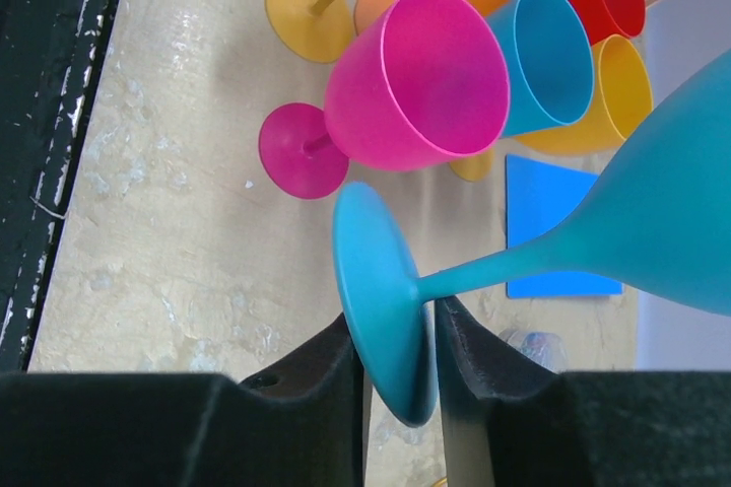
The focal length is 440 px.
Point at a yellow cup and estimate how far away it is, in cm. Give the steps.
Location: (621, 106)
Endpoints: (557, 154), (641, 56)
Size in pixels = √((641 - 557)² + (154 - 56)²) = 129 px
True size ≈ 9.7 cm
Distance = focal length · true size / size in pixels = 440 · 9.7 / 129 = 33.1 cm
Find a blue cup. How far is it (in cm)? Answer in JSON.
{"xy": [537, 27], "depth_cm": 29.3}
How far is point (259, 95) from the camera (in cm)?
32.2
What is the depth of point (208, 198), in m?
0.297
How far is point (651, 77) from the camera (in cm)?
75.8
